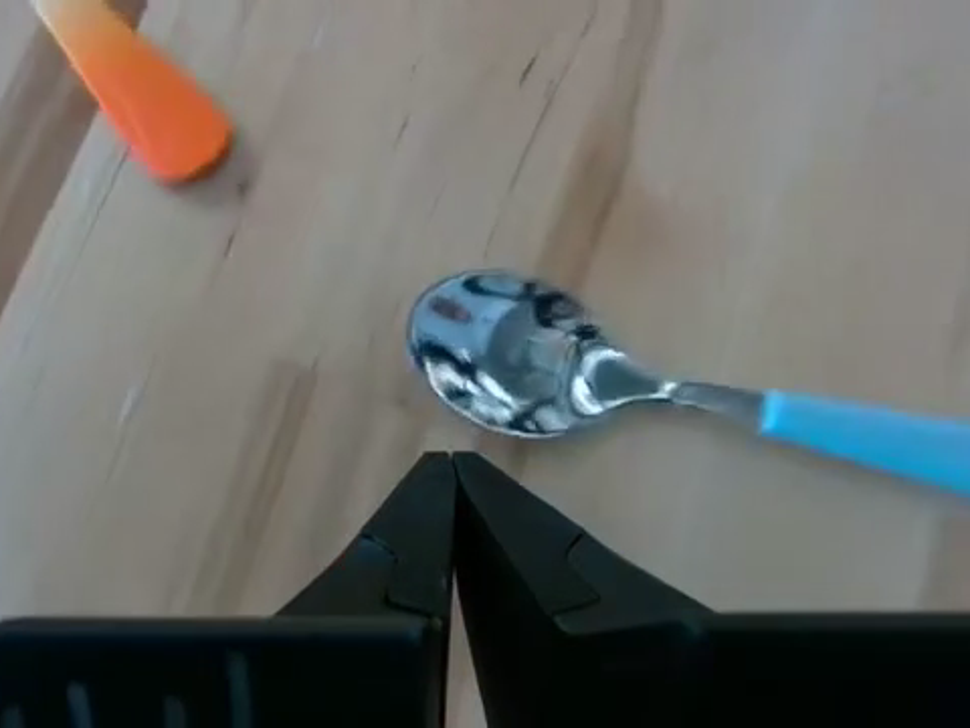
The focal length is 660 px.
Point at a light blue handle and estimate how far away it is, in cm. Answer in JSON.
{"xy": [896, 439], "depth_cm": 11.7}
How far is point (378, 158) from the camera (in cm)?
12.0
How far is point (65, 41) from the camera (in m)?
0.116
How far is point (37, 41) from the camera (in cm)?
11.7
